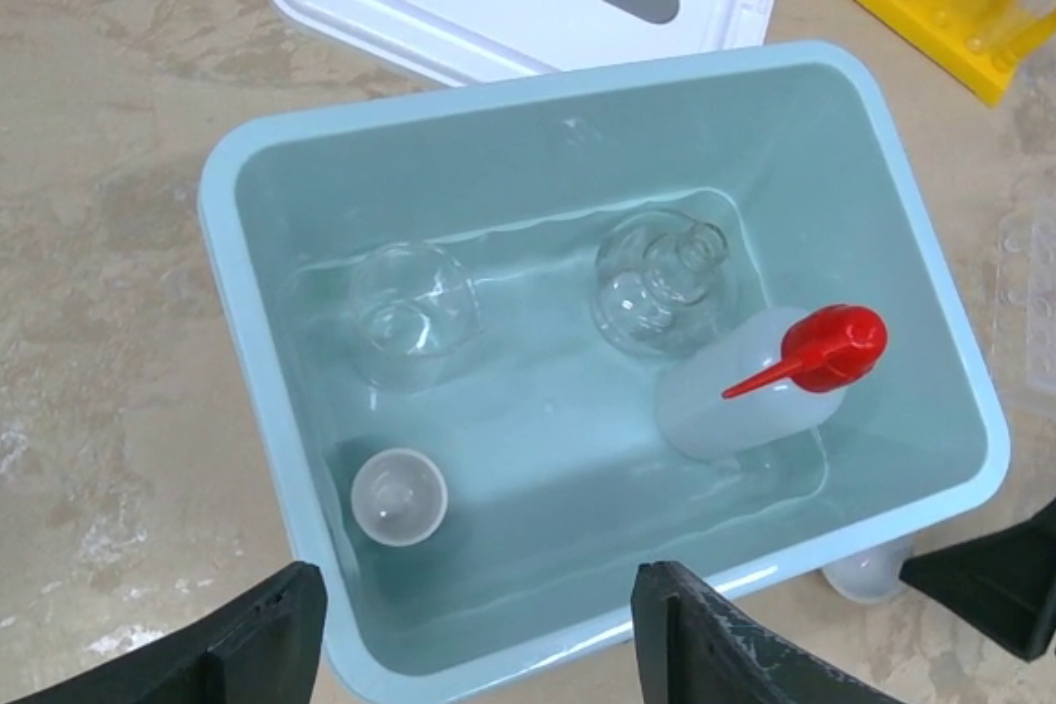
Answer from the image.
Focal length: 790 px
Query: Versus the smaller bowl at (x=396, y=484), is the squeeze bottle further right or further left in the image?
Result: Right.
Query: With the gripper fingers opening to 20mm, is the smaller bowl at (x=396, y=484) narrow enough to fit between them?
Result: No.
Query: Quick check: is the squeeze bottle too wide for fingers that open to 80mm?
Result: No.
